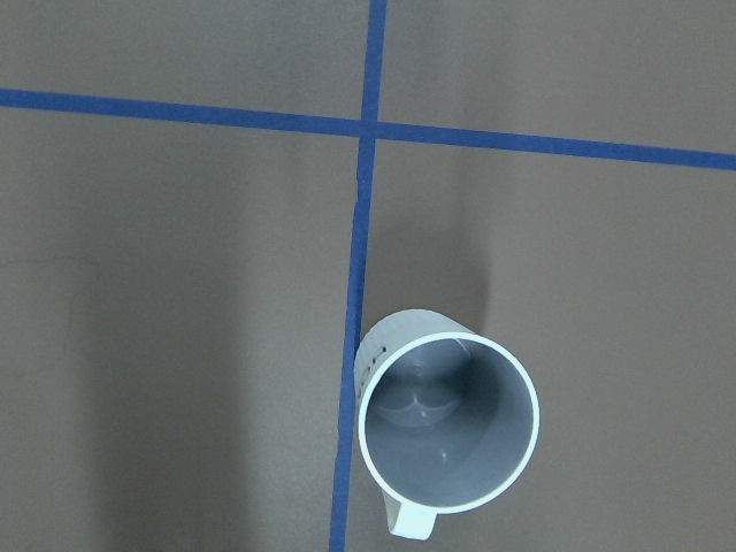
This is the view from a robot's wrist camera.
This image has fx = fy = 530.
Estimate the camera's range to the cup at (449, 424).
12.5 in.
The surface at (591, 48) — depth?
12.7 in.
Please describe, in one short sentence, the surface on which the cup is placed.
The cup is placed on a flat, greyish surface crossed by blue lines.
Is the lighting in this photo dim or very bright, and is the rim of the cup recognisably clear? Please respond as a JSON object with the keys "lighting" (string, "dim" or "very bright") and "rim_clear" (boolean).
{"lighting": "dim", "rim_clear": true}
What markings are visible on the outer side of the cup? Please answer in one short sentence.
A few small dark marks are visible on the outer side of the cup.
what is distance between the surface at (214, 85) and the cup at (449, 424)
9.5 in.
